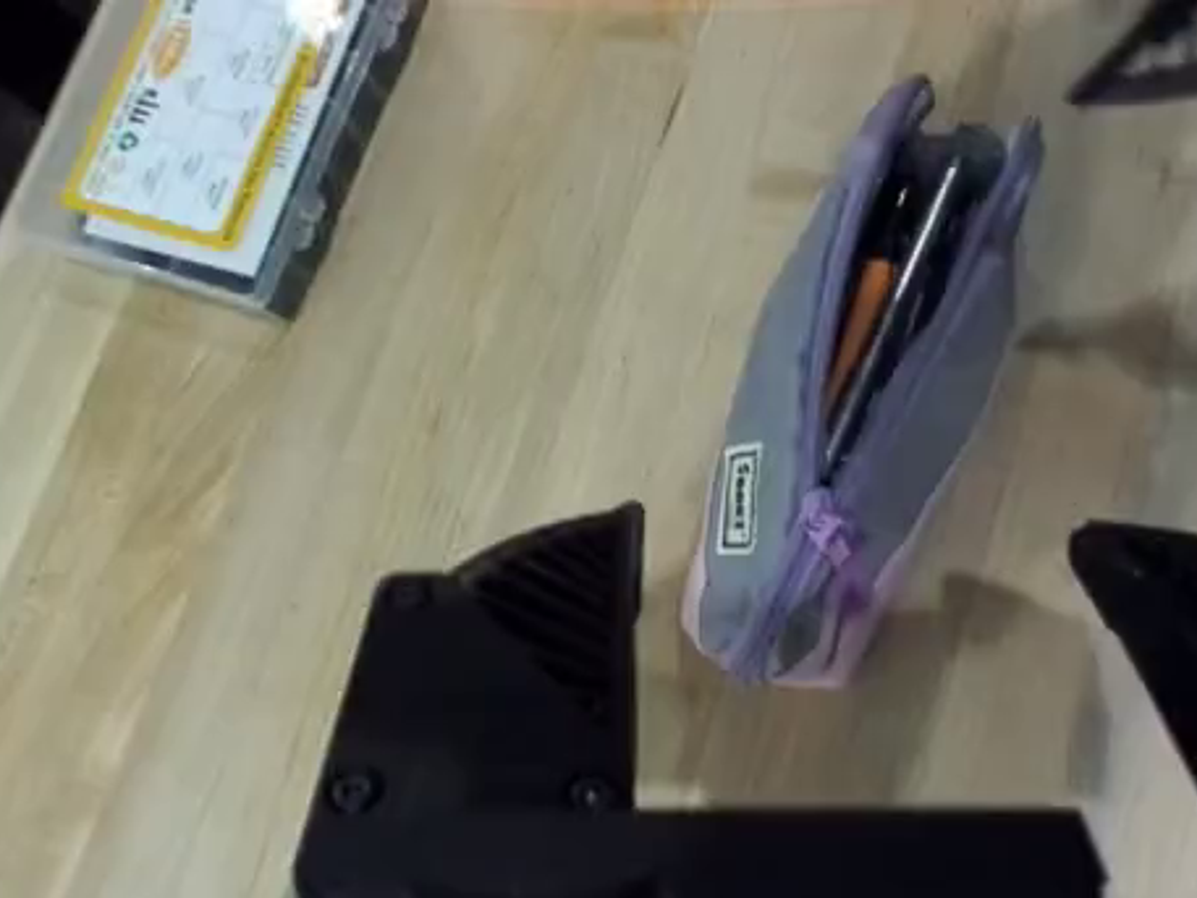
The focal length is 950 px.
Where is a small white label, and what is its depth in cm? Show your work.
Location: (737, 509)
Edges: (735, 554), (742, 447)
Apparent size = sqrt((742 - 735)**2 + (554 - 447)**2) = 107 px
Physical size ~ 3.8 cm
Distance from the camera = focal length * physical size / apparent size = 950 * 3.8 / 107 = 33.7 cm
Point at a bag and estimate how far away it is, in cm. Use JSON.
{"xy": [852, 417], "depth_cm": 31.5}
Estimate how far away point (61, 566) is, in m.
0.437
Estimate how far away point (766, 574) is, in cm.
31.1
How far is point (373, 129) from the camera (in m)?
0.462
